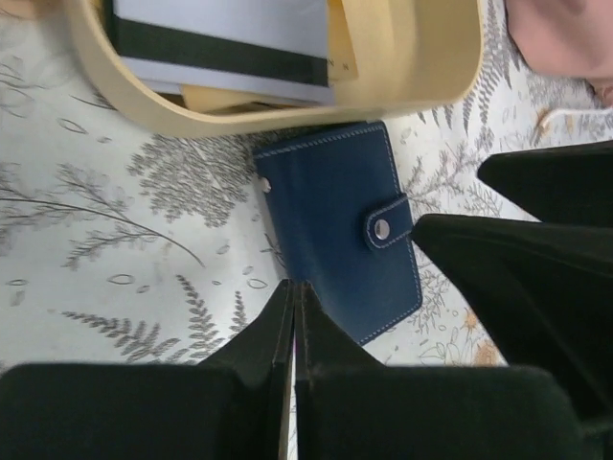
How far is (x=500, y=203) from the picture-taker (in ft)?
0.993

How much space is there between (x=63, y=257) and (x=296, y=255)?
0.092 m

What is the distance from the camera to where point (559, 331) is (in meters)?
0.122

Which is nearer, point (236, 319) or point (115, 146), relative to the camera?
point (115, 146)

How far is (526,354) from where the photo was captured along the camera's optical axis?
133mm

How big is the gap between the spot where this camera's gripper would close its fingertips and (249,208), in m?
0.054

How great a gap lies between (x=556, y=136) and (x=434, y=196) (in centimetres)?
16.5

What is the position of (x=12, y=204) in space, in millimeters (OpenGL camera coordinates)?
(-100, 9, -138)

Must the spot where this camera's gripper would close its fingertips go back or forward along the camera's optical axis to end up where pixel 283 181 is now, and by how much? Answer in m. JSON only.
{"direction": "forward", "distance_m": 0.031}

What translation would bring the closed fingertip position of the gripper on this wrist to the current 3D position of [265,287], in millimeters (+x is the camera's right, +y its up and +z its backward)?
(-15, -7, -45)

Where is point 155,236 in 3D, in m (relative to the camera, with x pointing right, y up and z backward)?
(-0.061, -0.003, -0.165)

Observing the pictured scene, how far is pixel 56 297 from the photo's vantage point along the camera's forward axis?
5.75 inches

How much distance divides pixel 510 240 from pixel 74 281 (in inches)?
5.84

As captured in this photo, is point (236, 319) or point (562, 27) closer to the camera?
point (236, 319)

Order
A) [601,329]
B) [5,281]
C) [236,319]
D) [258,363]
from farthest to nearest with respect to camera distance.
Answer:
[236,319], [5,281], [601,329], [258,363]

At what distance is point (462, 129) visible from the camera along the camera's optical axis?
0.275 m

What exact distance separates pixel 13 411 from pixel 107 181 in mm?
139

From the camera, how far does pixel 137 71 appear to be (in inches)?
5.33

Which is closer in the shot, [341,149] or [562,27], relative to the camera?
[341,149]

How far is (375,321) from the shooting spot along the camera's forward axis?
0.209 meters

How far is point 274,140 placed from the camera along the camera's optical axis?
0.640 ft

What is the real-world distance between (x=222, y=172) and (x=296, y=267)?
0.054m

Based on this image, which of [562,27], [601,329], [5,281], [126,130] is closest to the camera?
[601,329]

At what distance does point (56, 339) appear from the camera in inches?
5.76

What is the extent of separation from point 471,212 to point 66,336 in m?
0.247

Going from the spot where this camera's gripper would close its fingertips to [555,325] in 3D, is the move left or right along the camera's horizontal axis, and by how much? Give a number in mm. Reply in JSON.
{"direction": "right", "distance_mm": 78}

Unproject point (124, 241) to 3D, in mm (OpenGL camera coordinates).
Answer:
(-71, -5, -159)
